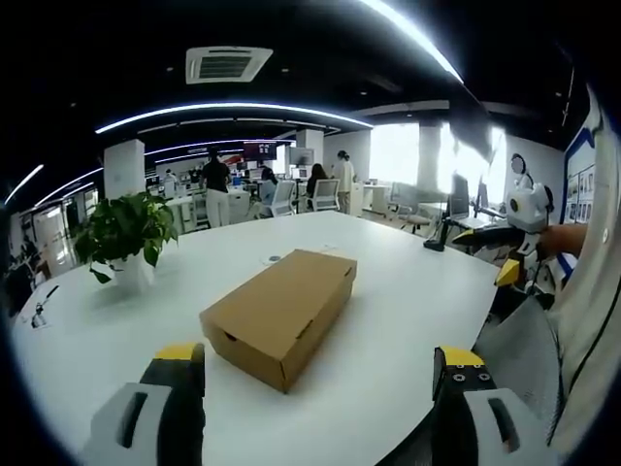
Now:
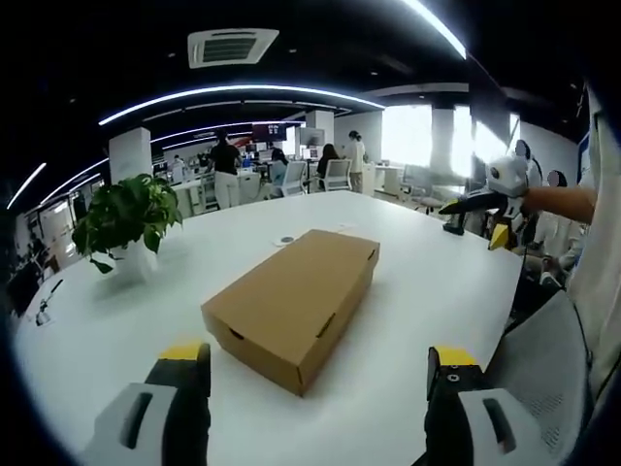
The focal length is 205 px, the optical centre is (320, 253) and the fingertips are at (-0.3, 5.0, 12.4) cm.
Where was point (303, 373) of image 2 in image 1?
[286, 369]
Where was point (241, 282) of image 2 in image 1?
[233, 294]
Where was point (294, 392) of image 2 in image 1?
[278, 389]
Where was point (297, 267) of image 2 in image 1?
[282, 283]
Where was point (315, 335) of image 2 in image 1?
[295, 337]
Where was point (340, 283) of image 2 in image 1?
[318, 296]
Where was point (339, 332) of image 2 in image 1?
[319, 338]
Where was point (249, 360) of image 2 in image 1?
[239, 361]
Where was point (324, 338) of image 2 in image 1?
[304, 340]
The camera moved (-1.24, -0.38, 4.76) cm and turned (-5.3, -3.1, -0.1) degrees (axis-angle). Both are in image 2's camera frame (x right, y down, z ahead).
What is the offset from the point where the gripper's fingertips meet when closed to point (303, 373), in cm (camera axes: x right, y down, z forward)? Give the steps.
Same point in image 1: (286, 369)
Lens distortion: large, but it has little effect on this depth
With the camera's turn undone = (286, 369) rotated by (5.3, 3.1, 0.1) degrees = (298, 344)
Shift in y = 344 - 373 = -29 px
Pixels from centre = 344 - 253 = 91 px
Depth = (focal length × move down - pixels from centre × move ahead) / shift = (205 × (-0.38) - 91 × 4.76) / (-29) = (-77.9 - 433.16) / (-29) = -511.06 / (-29) = 17.6 cm
Right of the camera ≈ -1.7 cm
Down from the camera ≈ 11.7 cm
Offset = (right, down, depth) - fingertips = (-1.7, 11.7, 17.6) - (-0.3, 5.0, 12.4) = (-1.4, 6.7, 5.2) cm
Would closing now pinch that exact spot? no
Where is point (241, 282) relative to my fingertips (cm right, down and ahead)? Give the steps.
Same point in image 1: (233, 294)
Lens distortion: small
With the camera's turn undone = (233, 294) rotated by (5.3, 3.1, 0.1) degrees = (247, 274)
Shift in y = 274 - 282 = -8 px, too small to triangulate
Depth by eye ≈ 28.0 cm
Right of the camera ≈ -11.5 cm
Down from the camera ≈ 4.1 cm
Offset = (right, down, depth) - fingertips = (-11.5, 4.1, 28.0) - (-0.3, 5.0, 12.4) = (-11.2, -0.9, 15.6) cm
Would closing now pinch that exact spot? no
